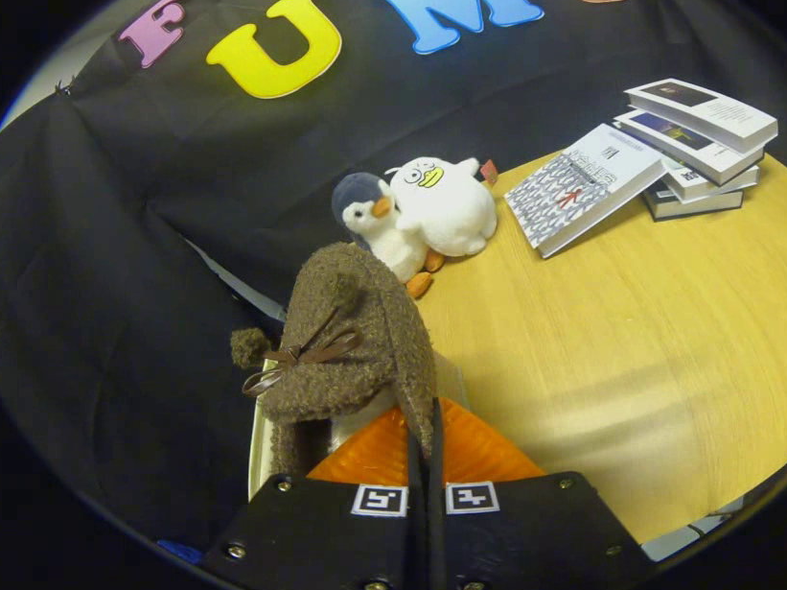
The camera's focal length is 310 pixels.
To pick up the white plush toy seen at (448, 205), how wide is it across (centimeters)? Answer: 15.4 cm
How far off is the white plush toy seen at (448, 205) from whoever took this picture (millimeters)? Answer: 471 mm
